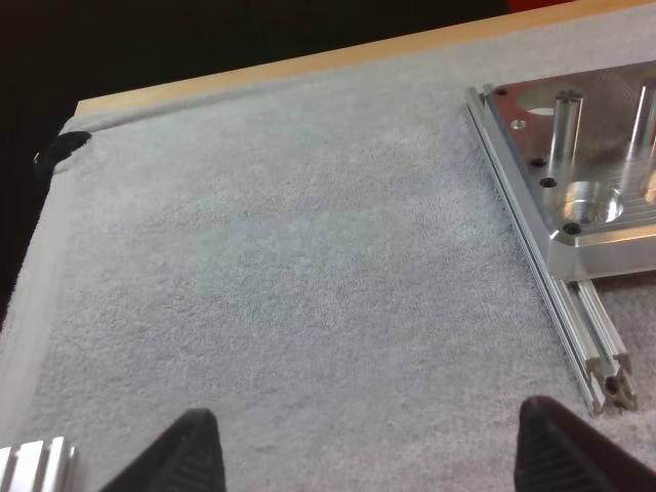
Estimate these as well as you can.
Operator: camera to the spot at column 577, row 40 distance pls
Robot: About 0.652 meters
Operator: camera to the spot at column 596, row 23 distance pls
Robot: About 0.672 meters
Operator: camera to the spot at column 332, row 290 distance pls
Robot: About 0.448 meters
